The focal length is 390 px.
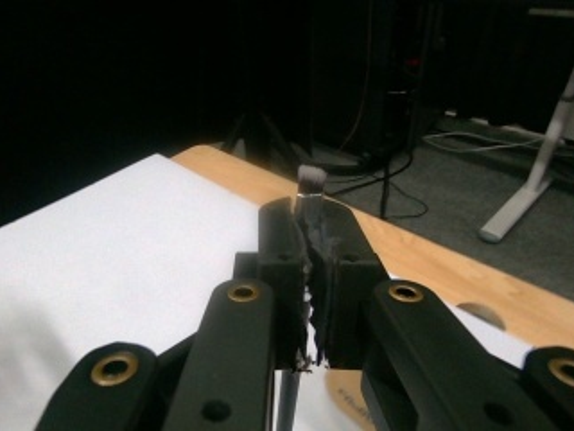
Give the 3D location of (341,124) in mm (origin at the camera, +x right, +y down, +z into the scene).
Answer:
(226, -378, 1643)

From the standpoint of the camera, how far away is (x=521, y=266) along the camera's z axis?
127.0 cm

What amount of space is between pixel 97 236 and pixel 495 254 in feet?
4.091

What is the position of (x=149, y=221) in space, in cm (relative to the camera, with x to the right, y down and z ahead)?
(-18.9, 0.9, 52.7)

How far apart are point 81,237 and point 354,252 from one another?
51.3 centimetres

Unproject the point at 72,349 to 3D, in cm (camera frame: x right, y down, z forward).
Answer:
(-21.1, 13.2, 36.9)

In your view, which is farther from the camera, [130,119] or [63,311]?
[130,119]

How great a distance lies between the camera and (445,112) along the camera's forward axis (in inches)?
84.67

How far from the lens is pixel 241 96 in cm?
158.1

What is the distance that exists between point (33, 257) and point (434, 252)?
1.651 ft

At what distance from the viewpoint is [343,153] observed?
185.2 cm

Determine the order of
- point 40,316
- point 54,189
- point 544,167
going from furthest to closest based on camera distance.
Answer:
point 544,167 → point 54,189 → point 40,316

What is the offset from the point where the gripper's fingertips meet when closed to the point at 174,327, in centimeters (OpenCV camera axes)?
(-11.5, 10.7, 27.4)

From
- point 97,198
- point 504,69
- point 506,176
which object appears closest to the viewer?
point 97,198

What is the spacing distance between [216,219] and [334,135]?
4.148 feet

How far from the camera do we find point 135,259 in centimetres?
46.8

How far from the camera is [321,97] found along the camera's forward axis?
5.291ft

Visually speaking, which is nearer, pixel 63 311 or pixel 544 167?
pixel 63 311

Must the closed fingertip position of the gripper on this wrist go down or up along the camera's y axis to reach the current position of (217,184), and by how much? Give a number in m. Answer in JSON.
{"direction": "up", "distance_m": 0.057}

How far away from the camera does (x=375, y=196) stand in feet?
5.277

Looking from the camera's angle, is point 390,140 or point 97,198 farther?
point 390,140

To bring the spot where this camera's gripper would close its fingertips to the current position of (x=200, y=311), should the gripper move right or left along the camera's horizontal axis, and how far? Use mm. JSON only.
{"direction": "left", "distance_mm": 93}

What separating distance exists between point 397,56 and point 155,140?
1.000m

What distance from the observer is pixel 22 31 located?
3.042ft

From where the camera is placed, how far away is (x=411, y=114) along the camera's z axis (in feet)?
5.480

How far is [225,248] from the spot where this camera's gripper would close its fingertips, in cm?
37.5

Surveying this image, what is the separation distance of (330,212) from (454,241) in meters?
1.400
